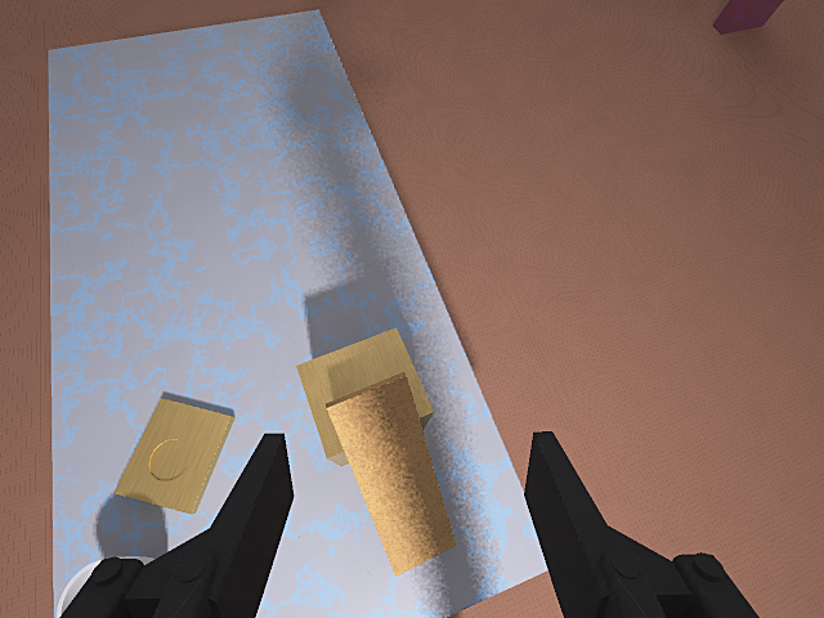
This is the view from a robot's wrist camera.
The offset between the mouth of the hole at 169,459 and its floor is 3 mm.
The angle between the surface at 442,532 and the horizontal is 46°.
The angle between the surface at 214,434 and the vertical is 89°.
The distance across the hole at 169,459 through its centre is 50 mm.
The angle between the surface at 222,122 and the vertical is 90°.
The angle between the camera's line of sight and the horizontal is 66°.
